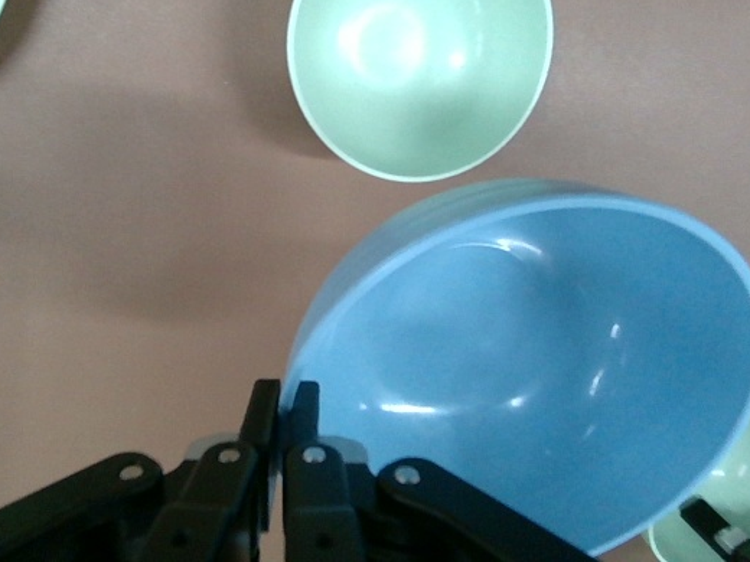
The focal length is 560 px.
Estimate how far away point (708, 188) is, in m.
0.386
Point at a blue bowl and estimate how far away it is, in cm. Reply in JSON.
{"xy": [551, 339], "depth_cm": 19.1}
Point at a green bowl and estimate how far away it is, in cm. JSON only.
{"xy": [740, 489], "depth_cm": 40.0}
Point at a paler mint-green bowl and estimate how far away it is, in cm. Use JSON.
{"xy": [420, 29], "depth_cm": 31.6}
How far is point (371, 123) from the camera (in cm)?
31.6
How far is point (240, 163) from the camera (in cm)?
33.3
